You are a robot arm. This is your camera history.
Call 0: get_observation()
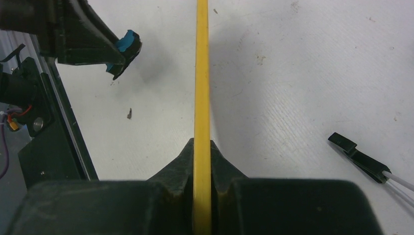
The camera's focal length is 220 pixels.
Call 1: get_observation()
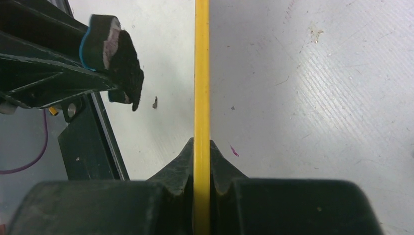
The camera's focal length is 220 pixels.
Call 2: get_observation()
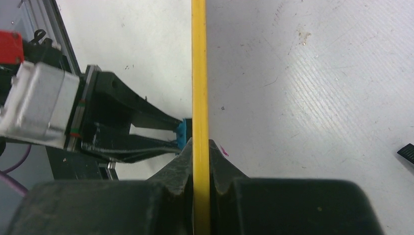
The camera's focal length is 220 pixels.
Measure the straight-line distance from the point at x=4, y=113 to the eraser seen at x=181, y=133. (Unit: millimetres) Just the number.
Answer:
151
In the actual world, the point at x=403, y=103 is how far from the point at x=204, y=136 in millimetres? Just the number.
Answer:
226
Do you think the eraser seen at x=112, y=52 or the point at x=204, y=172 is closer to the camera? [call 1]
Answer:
point at x=204, y=172
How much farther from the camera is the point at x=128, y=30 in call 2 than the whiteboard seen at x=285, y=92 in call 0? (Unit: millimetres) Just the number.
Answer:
74
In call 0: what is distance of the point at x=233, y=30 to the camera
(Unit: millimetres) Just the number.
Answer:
359
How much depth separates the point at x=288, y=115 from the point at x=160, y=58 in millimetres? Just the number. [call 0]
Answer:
93
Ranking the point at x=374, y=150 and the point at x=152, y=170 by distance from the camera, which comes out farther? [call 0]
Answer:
point at x=152, y=170
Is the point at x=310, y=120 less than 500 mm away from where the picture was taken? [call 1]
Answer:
yep
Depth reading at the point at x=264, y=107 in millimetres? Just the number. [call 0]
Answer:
318
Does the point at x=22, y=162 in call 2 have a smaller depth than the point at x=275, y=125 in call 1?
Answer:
nope
